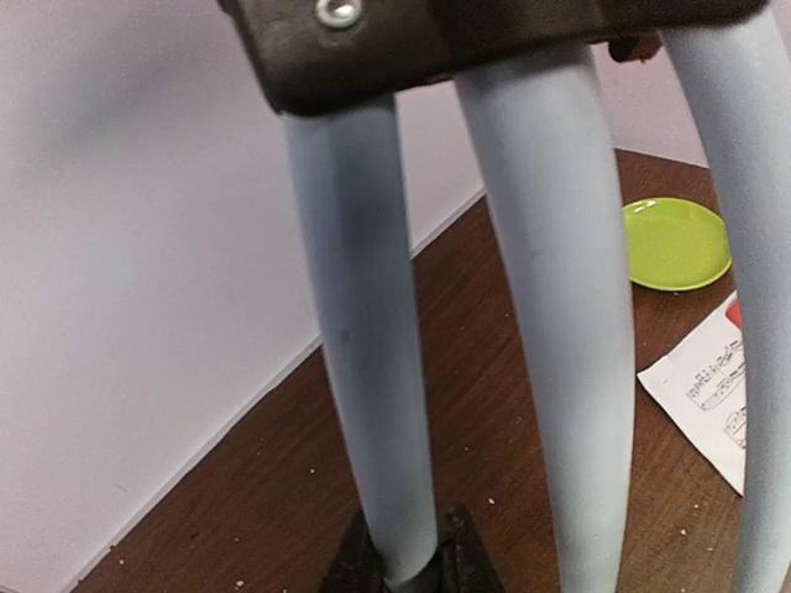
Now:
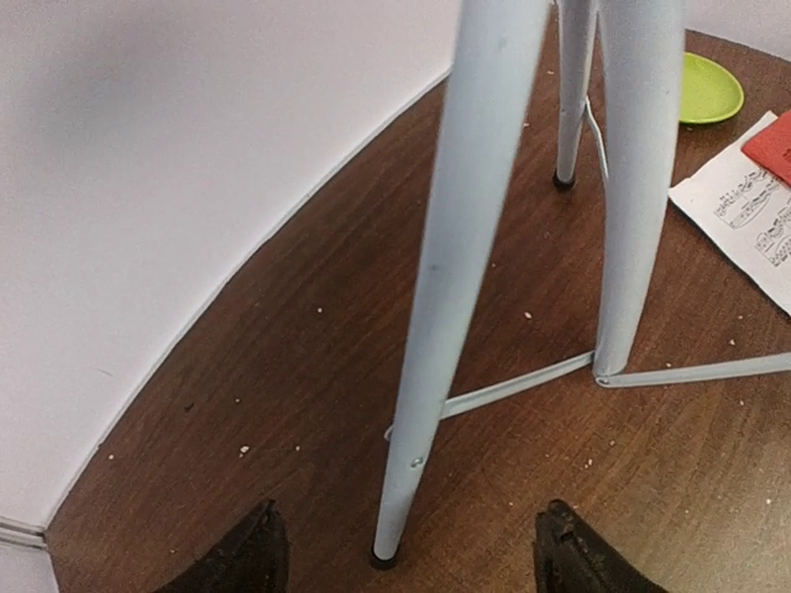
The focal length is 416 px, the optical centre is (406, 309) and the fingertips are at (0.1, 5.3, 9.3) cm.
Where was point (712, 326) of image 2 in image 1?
[665, 516]
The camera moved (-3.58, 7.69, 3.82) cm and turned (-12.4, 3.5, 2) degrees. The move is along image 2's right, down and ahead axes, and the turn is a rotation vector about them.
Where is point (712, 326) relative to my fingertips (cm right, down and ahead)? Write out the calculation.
Match in image 1: (665, 516)
Lens distortion: significant, but it mostly cancels in the depth
Without the rotation = (665, 516) rotated by (12.4, -3.5, -2) degrees = (618, 401)
Shift in x = 618 - 712 = -94 px
Pixels from centre = 618 - 406 = 212 px
Depth = (focal length * move right - pixels from centre * move ahead) / shift = (416 * (-3.58) - 212 * 3.82) / (-94) = (-1489.28 - 809.84) / (-94) = -2299.12 / (-94) = 24.5 cm
Right of the camera ~ 22.1 cm
Down from the camera ~ 1.2 cm
From the fingertips = (right, down, depth) - fingertips = (22.1, 1.2, 24.5) - (0.1, 5.3, 9.3) = (22.0, -4.1, 15.2) cm
Between the fingers? no
